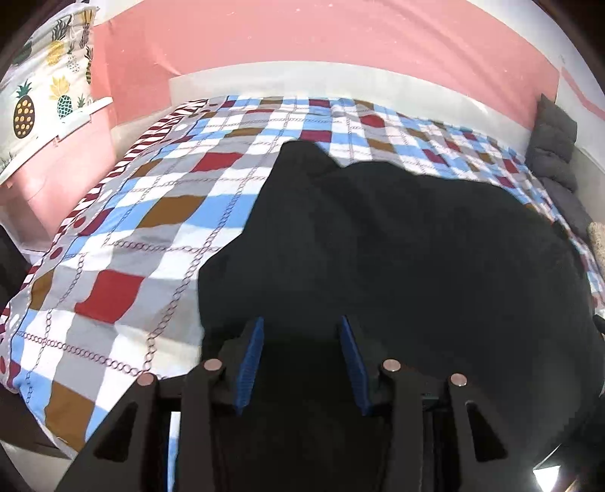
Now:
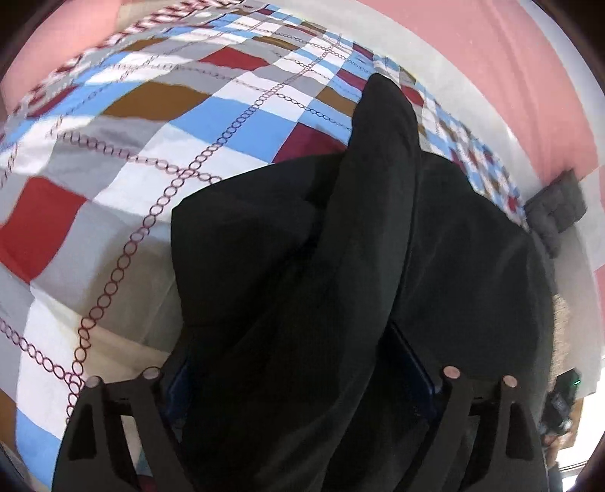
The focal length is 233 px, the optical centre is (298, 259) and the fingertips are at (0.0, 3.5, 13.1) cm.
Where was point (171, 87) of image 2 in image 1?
[179, 198]
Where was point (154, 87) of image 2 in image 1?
[167, 201]
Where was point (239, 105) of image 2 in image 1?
[227, 197]
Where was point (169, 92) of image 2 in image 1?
[178, 202]
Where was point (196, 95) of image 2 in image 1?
[197, 199]
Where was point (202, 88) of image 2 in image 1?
[199, 193]
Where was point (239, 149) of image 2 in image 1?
[233, 226]
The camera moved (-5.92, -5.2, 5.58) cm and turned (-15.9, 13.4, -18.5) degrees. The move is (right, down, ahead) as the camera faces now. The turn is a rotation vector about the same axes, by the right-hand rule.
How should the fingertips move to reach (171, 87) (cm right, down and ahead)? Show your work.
In image 1: (179, 198)
Lens distortion: too large to triangulate
Depth by eye ≈ 15.0 cm
Right of the camera ≈ -12.0 cm
Down from the camera ≈ -16.3 cm
From the fingertips = (right, down, depth) - fingertips = (-12.0, -16.3, 15.0) - (0.0, 3.5, 13.1) = (-12.0, -19.8, 1.9) cm
If I closed now, would that point be between the fingertips? no
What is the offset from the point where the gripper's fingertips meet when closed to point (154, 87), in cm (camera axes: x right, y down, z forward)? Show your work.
In image 1: (167, 201)
Lens distortion: too large to triangulate
Depth by eye ≈ 14.1 cm
Right of the camera ≈ -13.6 cm
Down from the camera ≈ -16.2 cm
From the fingertips = (right, down, depth) - fingertips = (-13.6, -16.2, 14.1) - (0.0, 3.5, 13.1) = (-13.6, -19.7, 1.0) cm
If I closed now, would that point be between the fingertips? no
